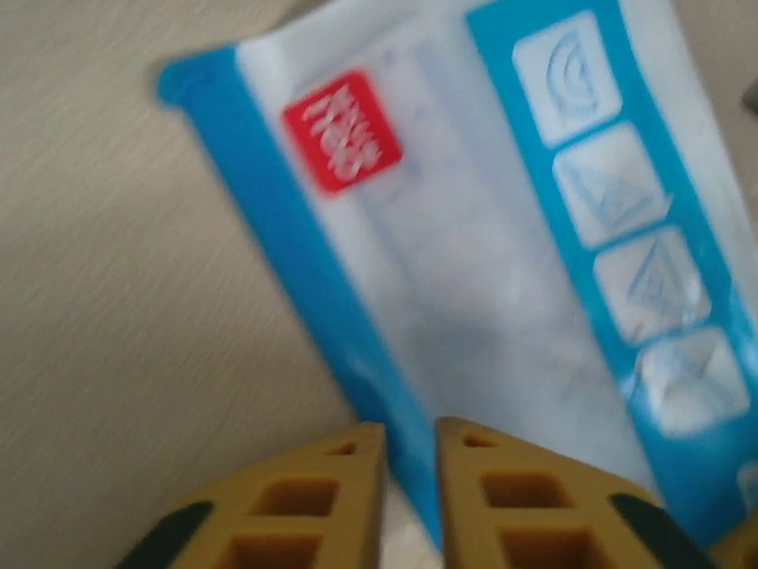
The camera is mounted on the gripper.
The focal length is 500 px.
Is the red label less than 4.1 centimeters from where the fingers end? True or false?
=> false
